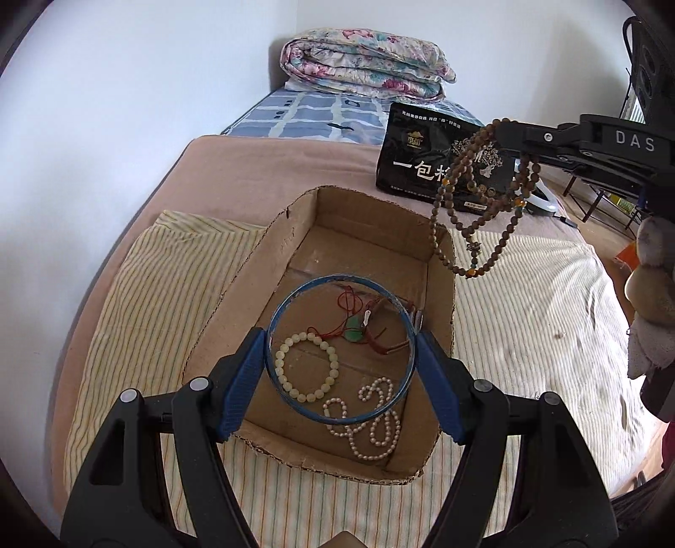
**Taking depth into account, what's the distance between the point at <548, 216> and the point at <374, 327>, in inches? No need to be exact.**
About 21in.

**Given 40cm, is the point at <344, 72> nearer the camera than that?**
No.

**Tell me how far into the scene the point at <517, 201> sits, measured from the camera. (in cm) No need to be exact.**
About 14cm.

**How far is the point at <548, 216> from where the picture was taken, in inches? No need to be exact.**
About 18in.

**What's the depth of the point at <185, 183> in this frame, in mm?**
About 378mm.

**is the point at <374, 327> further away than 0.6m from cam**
No.

